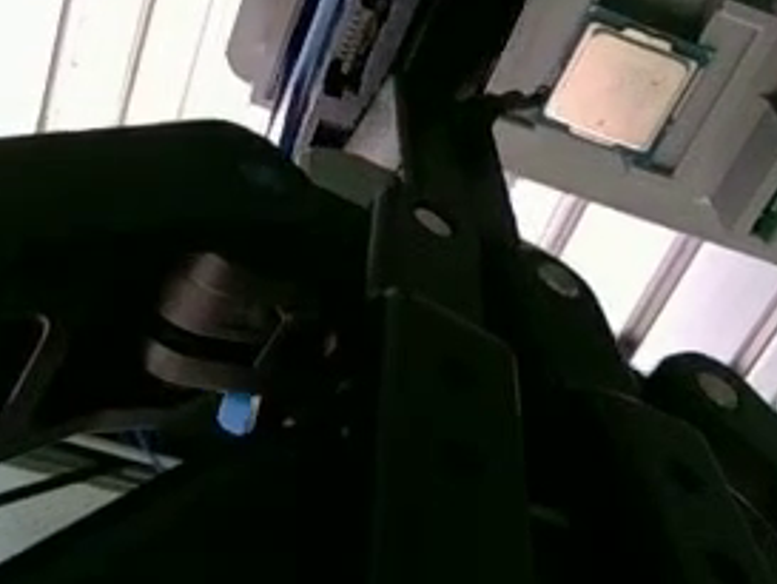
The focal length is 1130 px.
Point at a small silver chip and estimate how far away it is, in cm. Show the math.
Pixel: (616, 92)
Opposite edges: (591, 139), (649, 34)
Apparent size = √((649 − 591)² + (139 − 34)²) = 120 px
Actual size ≈ 3.2 cm
Depth = focal length × actual size / apparent size = 1130 × 3.2 / 120 = 30.1 cm
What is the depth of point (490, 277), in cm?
12.5
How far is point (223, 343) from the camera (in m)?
0.110
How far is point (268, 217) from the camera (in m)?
0.106
